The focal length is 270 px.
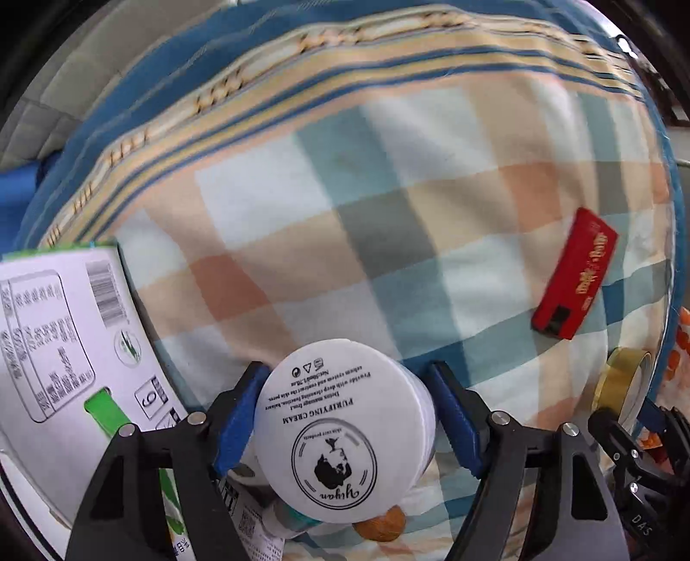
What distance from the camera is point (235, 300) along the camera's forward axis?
0.310 ft

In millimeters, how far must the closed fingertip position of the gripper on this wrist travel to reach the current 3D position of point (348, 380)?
49

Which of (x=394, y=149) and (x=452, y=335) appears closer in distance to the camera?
(x=394, y=149)

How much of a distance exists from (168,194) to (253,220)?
38 mm

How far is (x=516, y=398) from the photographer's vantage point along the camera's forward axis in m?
0.094

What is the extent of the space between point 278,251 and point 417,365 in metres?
0.066

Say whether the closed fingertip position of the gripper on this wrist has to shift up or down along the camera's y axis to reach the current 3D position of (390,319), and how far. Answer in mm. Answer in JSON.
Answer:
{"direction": "up", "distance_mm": 25}

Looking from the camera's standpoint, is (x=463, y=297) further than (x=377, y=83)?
Yes

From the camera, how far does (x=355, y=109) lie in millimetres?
65

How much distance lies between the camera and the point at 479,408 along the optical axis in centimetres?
7.3

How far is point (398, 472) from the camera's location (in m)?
0.067

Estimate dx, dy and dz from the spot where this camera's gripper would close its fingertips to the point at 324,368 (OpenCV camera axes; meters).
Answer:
(-0.007, -0.009, -0.044)

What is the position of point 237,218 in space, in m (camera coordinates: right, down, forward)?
(-0.036, -0.024, 0.080)

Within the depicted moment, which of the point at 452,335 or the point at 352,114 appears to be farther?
the point at 452,335

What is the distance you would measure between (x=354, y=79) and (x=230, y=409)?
0.114 meters

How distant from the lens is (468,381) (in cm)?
9.6

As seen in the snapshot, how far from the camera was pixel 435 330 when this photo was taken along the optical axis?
91 millimetres

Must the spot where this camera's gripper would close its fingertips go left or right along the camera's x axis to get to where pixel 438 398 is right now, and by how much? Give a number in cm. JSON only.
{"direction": "right", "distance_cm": 3.4}

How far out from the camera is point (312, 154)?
0.074m

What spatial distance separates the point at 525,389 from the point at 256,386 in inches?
4.58

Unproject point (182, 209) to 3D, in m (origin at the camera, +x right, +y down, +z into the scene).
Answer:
(-0.059, -0.030, 0.078)

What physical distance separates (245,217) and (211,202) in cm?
1.4

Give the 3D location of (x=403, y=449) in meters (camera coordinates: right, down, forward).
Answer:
(0.017, 0.048, 0.069)

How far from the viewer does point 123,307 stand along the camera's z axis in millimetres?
89
